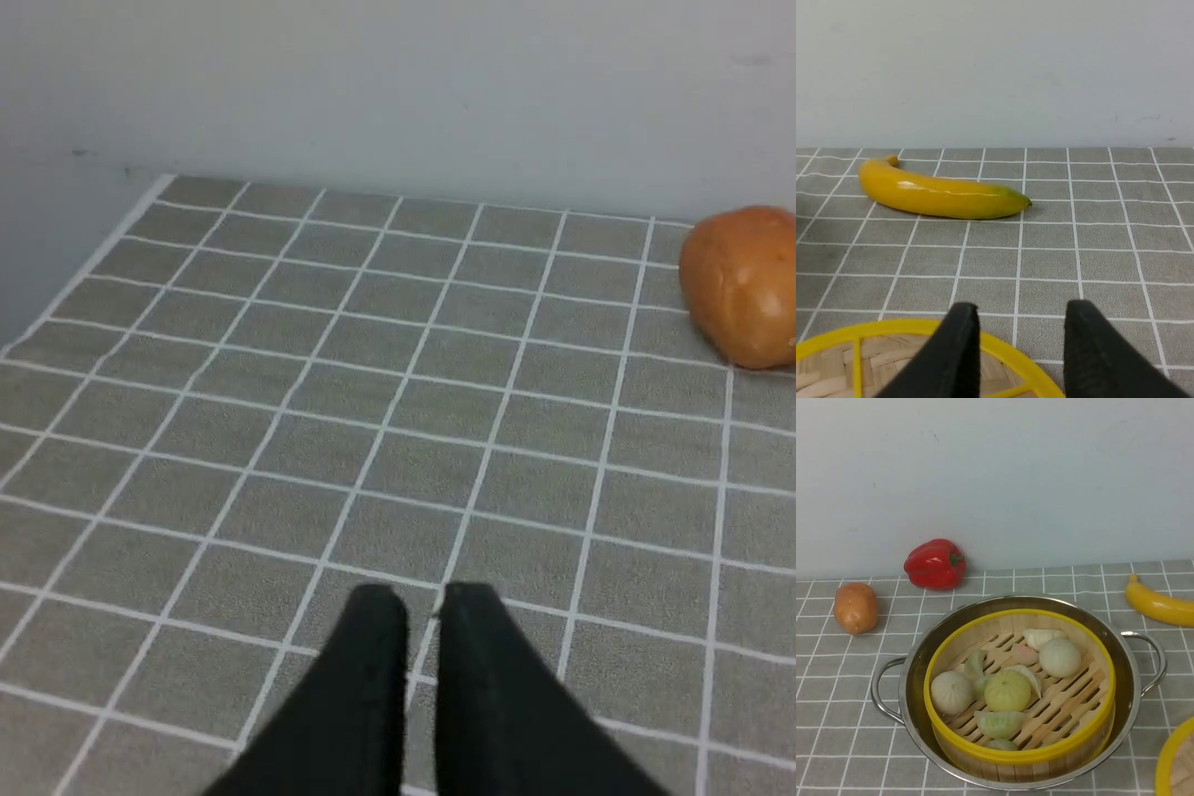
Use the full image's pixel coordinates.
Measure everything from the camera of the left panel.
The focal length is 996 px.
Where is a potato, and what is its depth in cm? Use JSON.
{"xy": [758, 285], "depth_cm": 40.3}
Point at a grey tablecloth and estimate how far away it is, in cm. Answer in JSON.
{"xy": [312, 441], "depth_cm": 40.9}
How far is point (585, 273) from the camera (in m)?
0.496
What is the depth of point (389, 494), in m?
0.385
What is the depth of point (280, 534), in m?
0.371
